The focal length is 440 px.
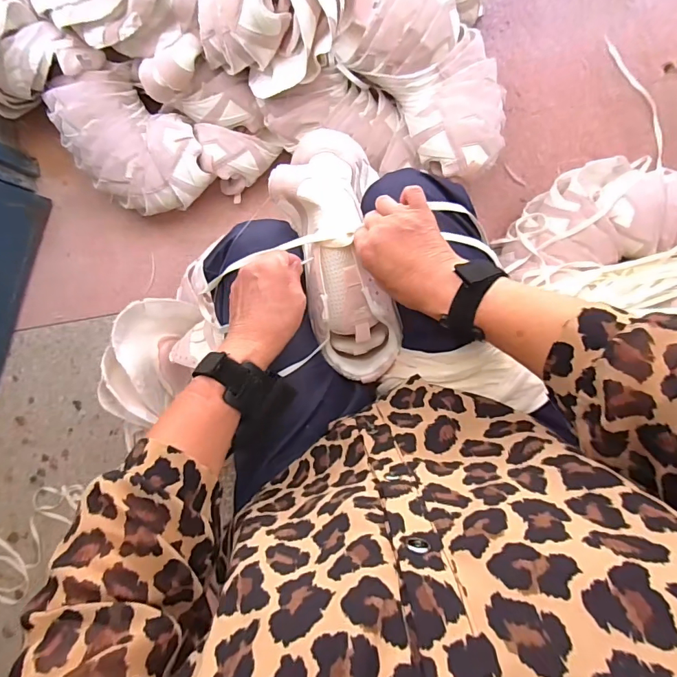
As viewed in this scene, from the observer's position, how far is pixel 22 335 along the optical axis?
913mm

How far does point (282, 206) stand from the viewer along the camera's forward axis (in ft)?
1.459

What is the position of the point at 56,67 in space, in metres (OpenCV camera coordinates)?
(-0.500, -0.481, 0.716)

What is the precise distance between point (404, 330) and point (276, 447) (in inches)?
7.04

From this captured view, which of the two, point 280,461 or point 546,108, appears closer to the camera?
point 280,461

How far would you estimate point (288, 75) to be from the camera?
679 mm

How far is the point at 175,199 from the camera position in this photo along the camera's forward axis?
800 millimetres

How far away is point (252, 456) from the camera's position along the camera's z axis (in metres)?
0.443

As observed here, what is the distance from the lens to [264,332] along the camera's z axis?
345mm

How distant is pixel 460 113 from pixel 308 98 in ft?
0.836

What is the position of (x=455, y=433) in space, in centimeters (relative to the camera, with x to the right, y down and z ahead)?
(8.9, 7.1, 34.4)

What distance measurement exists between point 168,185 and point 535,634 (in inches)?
32.11

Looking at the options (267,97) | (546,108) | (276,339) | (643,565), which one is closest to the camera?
(643,565)

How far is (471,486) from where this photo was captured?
276 mm

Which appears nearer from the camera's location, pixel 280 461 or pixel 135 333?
pixel 280 461

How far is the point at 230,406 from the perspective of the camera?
0.328 meters

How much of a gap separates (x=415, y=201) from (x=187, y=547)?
0.323 m

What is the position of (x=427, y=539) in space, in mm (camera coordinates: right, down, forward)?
(44, 100, 229)

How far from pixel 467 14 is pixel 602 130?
0.351 metres

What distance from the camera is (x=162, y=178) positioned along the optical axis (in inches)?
30.12

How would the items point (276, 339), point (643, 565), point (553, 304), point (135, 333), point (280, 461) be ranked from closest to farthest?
1. point (643, 565)
2. point (553, 304)
3. point (276, 339)
4. point (280, 461)
5. point (135, 333)

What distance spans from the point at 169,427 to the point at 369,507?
0.147 m

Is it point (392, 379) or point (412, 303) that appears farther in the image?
point (392, 379)
